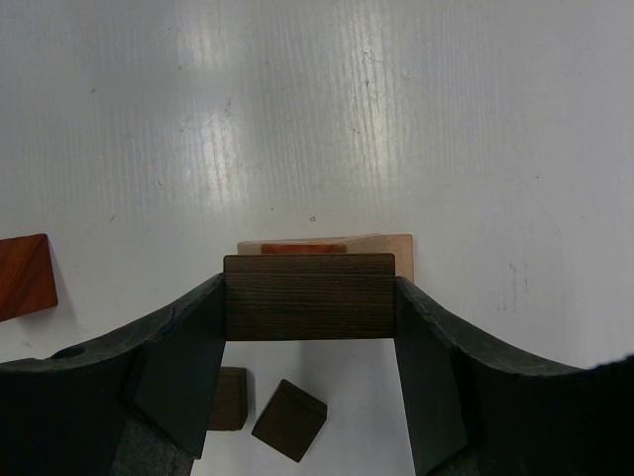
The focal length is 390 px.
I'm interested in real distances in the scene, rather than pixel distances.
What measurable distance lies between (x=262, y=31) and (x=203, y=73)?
3.9 centimetres

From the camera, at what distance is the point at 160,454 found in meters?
0.09

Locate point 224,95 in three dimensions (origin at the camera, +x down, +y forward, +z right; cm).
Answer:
(-7.7, 21.2, -5.5)

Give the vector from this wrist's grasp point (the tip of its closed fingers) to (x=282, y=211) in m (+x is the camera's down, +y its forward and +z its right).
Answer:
(-0.032, 0.064, -0.018)

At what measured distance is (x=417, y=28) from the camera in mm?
206

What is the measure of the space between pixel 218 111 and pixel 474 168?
0.465 ft

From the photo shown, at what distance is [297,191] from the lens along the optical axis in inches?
8.35

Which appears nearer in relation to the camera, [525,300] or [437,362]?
[437,362]

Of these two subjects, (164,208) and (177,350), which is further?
(164,208)

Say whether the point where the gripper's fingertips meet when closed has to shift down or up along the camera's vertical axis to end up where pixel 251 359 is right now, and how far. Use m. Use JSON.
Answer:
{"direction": "down", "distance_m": 0.050}

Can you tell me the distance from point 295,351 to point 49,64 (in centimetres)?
21.2

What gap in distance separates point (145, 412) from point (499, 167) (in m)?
0.20

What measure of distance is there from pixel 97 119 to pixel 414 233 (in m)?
0.19

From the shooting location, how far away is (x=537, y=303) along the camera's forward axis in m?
0.21

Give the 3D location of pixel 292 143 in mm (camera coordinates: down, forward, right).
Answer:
(-50, 211, -17)

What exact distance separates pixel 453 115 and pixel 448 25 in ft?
0.16

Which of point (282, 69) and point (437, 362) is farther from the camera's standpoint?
point (282, 69)

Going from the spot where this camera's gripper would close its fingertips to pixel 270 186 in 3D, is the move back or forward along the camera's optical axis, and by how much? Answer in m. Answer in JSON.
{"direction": "forward", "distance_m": 0.063}

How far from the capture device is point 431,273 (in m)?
0.21

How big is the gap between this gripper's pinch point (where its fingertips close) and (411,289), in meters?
0.04

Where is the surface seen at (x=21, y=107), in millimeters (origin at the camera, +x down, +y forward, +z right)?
(-73, 218, -172)

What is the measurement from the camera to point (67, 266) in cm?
22.0

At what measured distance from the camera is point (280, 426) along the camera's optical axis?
0.20 metres

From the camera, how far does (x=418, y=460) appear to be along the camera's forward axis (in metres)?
0.10

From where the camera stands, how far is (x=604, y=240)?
205 millimetres
